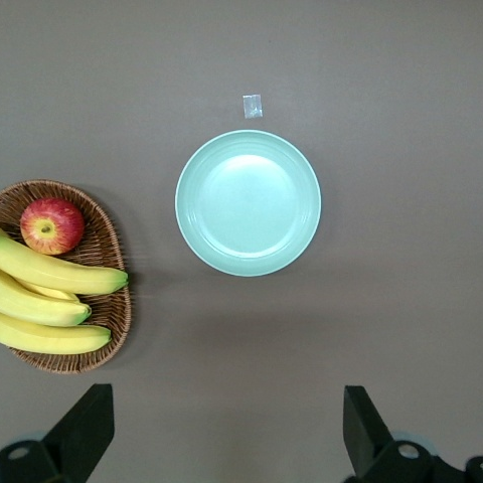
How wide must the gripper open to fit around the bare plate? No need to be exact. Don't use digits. Eight inches
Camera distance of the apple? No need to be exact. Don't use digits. Twenty inches
